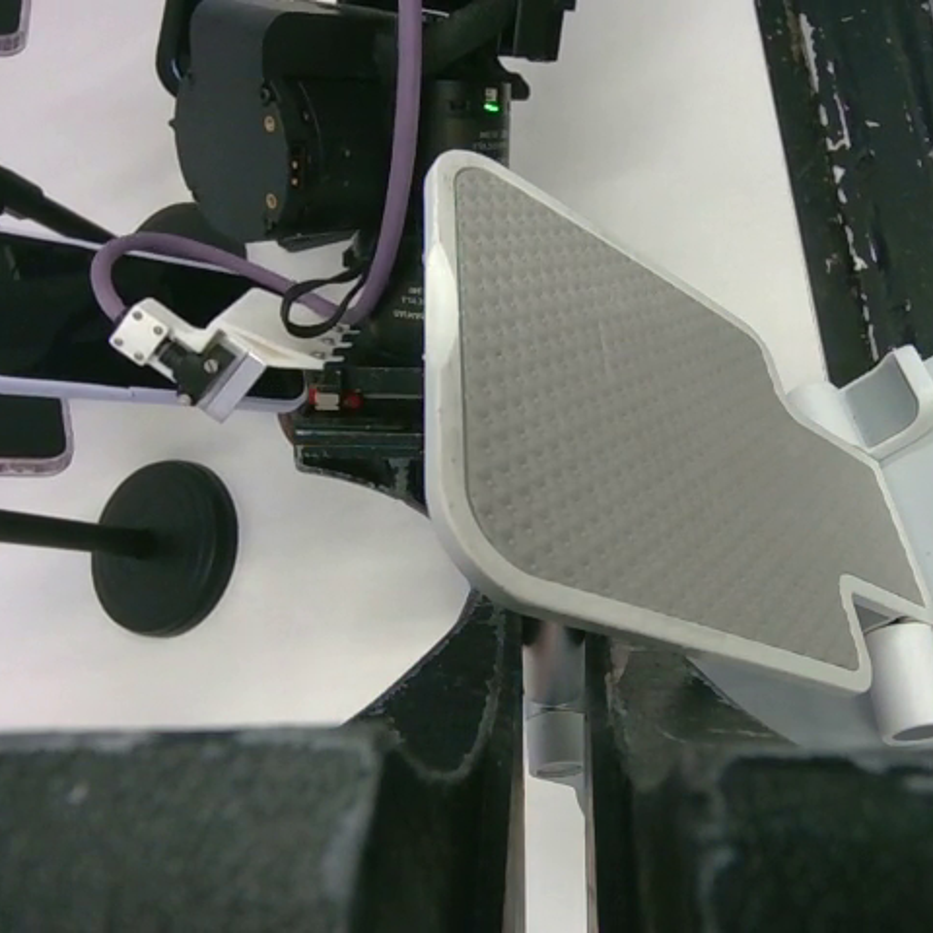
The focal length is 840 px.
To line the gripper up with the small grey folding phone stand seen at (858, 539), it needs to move 4.4 cm to the right.
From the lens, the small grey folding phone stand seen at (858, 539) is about 12.4 cm away.
